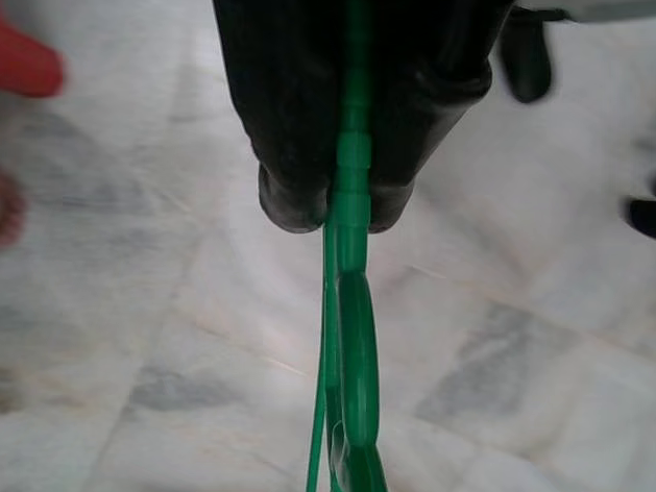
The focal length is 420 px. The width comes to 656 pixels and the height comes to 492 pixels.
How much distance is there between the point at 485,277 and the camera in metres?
0.651

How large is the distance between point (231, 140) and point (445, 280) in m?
0.393

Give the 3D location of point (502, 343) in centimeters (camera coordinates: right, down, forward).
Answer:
(28.6, 16.0, 67.6)

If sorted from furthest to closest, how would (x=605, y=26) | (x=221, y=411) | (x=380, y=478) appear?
(x=221, y=411) → (x=605, y=26) → (x=380, y=478)

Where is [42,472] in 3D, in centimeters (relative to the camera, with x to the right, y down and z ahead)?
(-54.1, 42.9, 77.5)

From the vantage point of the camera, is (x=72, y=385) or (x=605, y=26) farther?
(x=72, y=385)

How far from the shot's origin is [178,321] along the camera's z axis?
2.203 feet

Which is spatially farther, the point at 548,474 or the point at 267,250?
the point at 548,474

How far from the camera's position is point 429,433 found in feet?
2.322

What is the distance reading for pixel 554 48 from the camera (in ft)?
1.910

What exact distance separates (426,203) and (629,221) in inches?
12.72

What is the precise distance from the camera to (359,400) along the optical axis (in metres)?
0.064

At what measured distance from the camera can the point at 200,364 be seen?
0.682m

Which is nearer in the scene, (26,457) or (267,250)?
(267,250)

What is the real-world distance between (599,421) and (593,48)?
24.95 inches

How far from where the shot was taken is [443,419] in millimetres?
703

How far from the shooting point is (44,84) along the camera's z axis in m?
0.586

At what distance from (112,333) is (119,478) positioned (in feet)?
0.960

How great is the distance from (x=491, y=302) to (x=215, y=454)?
539 millimetres

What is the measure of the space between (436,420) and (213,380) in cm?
38.4

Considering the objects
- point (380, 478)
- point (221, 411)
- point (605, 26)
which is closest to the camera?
point (380, 478)

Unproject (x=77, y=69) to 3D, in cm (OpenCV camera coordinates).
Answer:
(-36.6, -25.8, 60.5)

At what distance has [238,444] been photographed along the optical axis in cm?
71.1
